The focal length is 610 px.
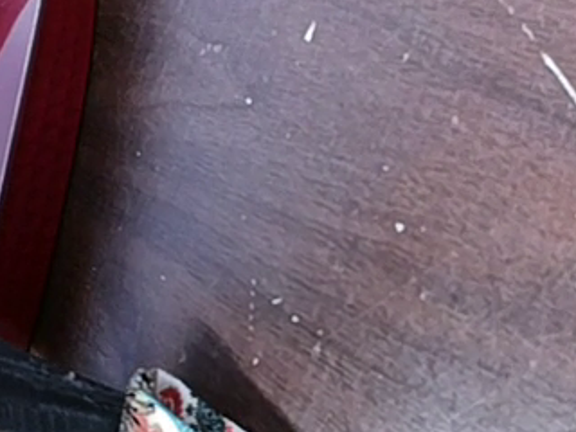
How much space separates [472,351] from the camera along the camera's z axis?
8.8cm

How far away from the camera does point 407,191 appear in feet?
0.337

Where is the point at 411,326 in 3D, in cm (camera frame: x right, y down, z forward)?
(2.0, 1.8, 9.7)

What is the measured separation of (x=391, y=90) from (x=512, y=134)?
0.027 metres

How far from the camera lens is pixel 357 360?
0.103 meters

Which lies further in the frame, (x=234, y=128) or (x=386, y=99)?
(x=234, y=128)

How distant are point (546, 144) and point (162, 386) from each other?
0.092 meters

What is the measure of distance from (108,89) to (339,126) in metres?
0.110

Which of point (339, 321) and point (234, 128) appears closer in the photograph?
point (339, 321)

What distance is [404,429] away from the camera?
94 mm

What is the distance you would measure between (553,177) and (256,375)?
2.74 inches

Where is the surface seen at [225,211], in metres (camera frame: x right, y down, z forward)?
(-0.014, -0.001, 0.138)

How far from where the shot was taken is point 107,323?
0.169 metres

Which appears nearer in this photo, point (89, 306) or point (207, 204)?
point (207, 204)

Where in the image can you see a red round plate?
(2,139)

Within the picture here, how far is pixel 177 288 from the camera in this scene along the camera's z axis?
0.480ft

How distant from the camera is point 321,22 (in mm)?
128

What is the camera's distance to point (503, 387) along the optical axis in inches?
3.26
